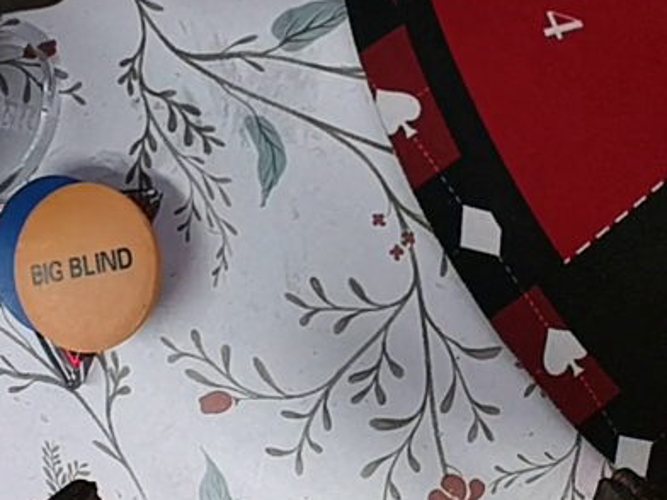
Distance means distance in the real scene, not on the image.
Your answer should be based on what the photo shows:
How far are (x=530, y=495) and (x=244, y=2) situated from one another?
0.17 metres

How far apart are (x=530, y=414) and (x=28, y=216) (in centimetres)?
16.0

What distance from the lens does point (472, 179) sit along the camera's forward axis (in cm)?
15.9

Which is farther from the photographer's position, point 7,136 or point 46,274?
point 7,136

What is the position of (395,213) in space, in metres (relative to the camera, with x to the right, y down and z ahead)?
(0.018, -0.010, 0.163)

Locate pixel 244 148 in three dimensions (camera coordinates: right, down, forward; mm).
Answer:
(-26, -30, 169)

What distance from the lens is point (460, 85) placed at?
160mm

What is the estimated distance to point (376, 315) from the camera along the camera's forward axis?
16.3 cm

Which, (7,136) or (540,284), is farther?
(7,136)

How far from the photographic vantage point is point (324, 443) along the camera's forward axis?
0.16 meters

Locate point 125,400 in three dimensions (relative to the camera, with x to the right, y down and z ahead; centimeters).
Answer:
(-6.5, 4.8, 17.1)

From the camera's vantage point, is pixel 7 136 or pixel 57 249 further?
pixel 7 136

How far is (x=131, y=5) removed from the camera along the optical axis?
17.5 cm

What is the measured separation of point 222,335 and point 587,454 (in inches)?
4.52

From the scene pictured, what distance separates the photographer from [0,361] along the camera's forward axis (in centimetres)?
17.6

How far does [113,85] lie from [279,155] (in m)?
0.06

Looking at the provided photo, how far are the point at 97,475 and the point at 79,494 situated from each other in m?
0.09

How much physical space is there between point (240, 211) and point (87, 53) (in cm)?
7.8

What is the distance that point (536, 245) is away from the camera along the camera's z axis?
156mm

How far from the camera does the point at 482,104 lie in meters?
0.16

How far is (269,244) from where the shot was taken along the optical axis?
16.7 cm
